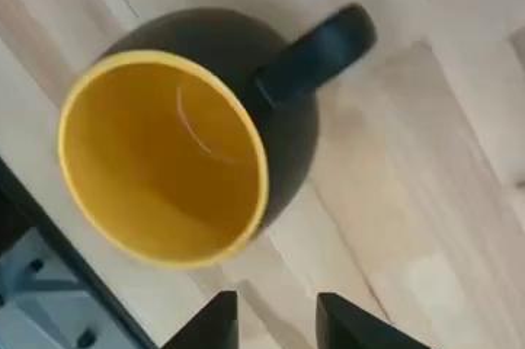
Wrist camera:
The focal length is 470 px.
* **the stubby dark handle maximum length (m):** 0.045
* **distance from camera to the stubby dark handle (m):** 0.160
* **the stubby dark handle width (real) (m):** 0.018
